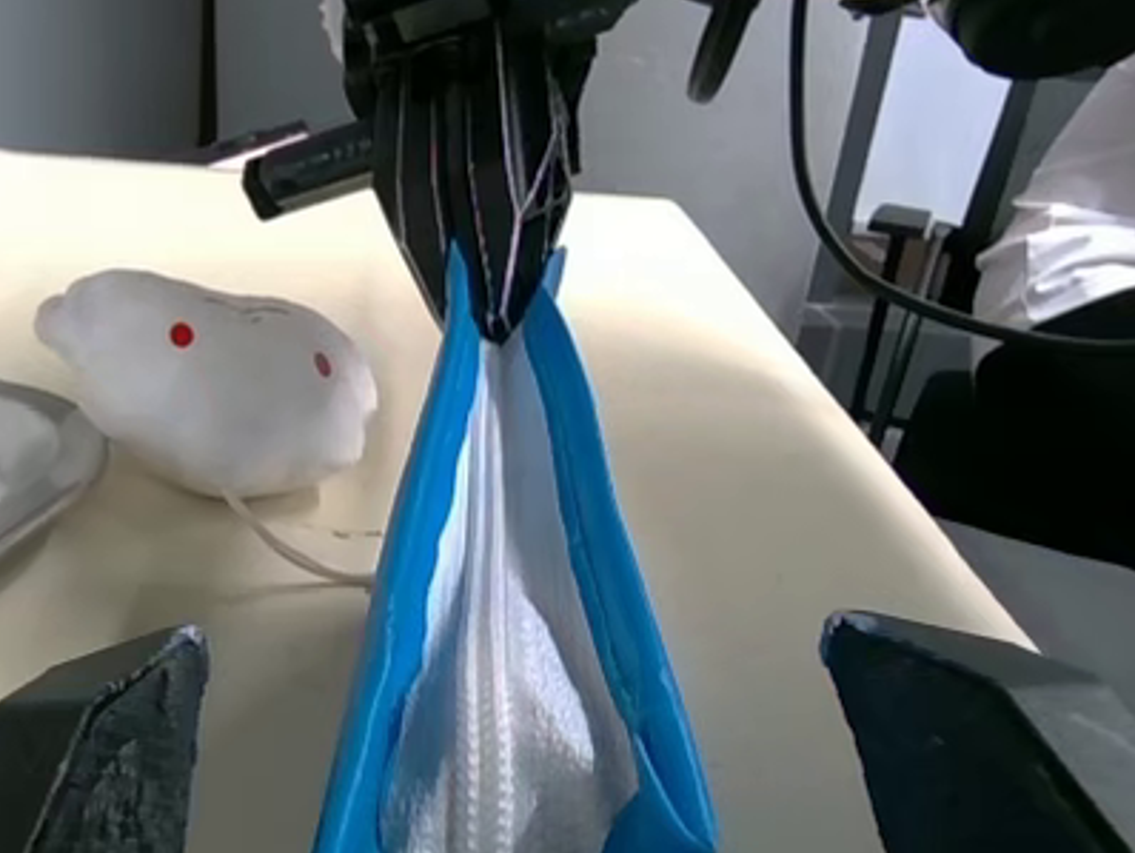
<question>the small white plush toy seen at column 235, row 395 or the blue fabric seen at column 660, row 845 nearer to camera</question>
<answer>the blue fabric</answer>
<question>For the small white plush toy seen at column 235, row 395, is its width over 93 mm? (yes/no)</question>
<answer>no</answer>
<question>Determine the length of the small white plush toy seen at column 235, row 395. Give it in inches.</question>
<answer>around 3.0 in</answer>
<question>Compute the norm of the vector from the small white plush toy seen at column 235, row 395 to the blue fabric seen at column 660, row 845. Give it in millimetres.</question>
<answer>around 191 mm</answer>
